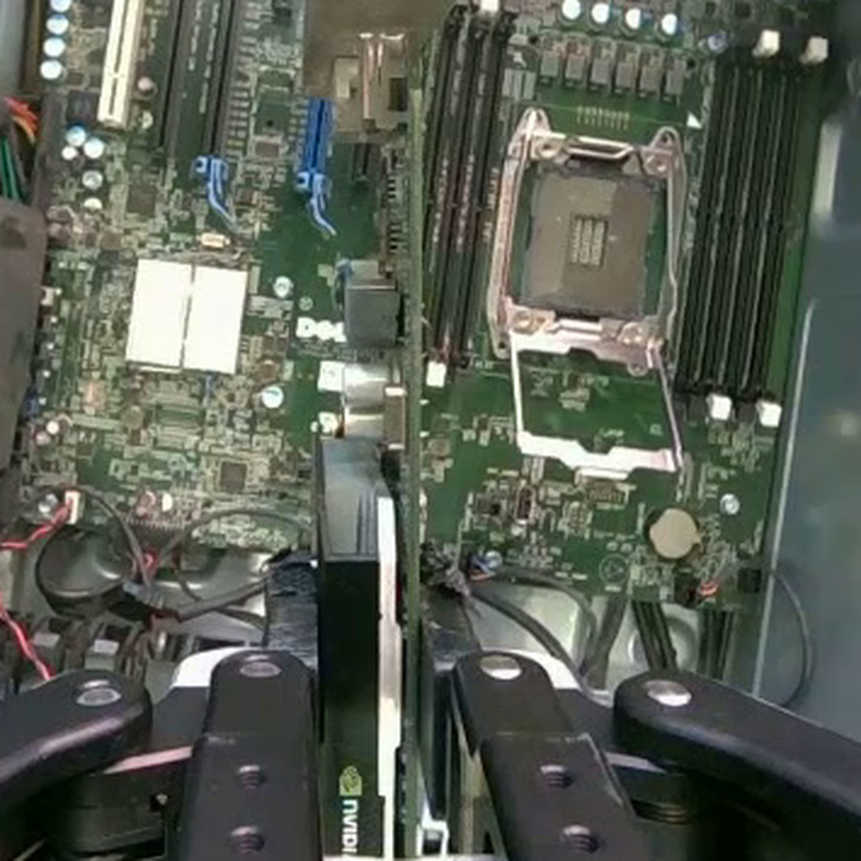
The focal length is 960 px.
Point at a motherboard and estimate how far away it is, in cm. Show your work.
Pixel: (605, 163)
Opposite edges: (44, 152), (801, 240)
Size in the image = sqrt((801 - 44)^2 + (240 - 152)^2) = 762 px
Real size ≈ 30.9 cm
Depth = focal length * real size / size in the image = 960 * 30.9 / 762 = 38.9 cm
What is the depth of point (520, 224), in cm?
39.0
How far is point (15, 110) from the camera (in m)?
0.347
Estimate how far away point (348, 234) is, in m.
0.388
